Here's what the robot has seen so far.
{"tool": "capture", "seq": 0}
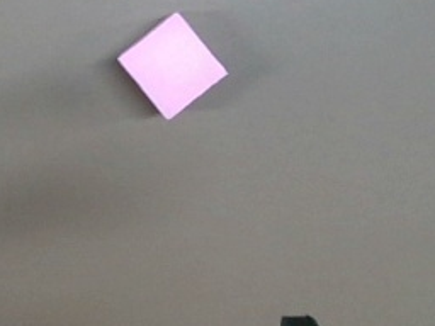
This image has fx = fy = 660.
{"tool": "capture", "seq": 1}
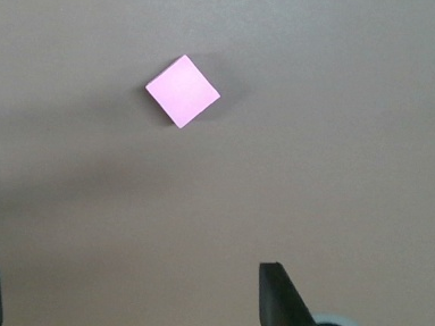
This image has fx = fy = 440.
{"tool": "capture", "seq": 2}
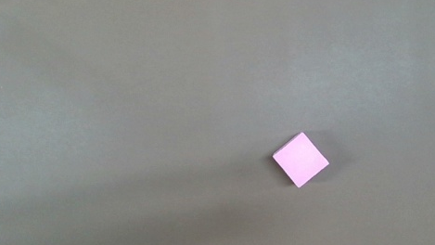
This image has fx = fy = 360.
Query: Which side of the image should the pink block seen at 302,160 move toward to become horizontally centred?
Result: Left
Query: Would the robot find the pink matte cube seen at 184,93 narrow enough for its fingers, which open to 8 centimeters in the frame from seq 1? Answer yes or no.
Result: Yes
